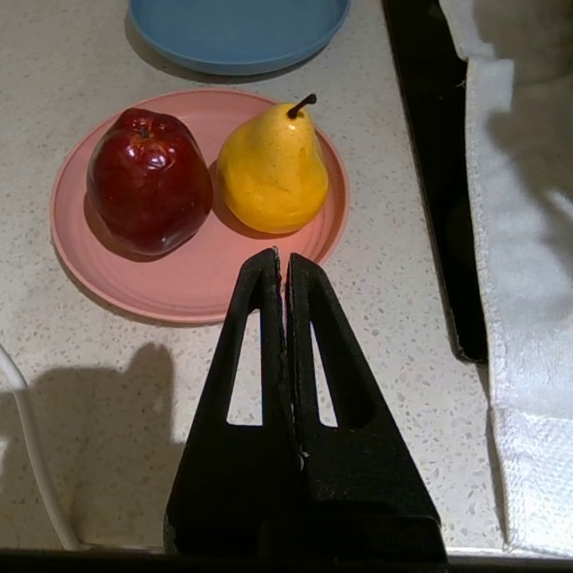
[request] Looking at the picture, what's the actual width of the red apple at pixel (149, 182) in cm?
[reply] The red apple at pixel (149, 182): about 7 cm.
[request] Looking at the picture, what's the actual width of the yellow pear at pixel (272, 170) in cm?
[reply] Somewhere near 7 cm.
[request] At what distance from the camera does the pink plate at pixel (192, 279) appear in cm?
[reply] I'd say 33 cm.
